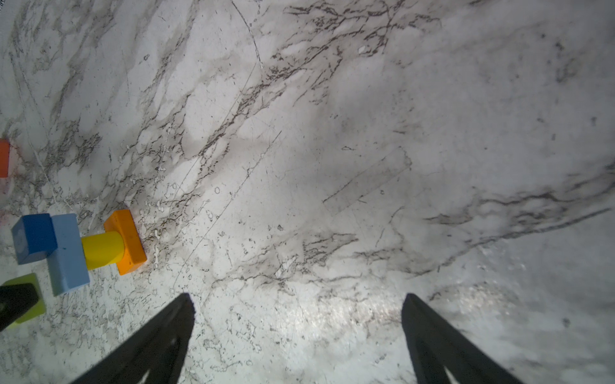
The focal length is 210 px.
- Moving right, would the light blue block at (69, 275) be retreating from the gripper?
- no
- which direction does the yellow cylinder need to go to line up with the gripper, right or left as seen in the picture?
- right
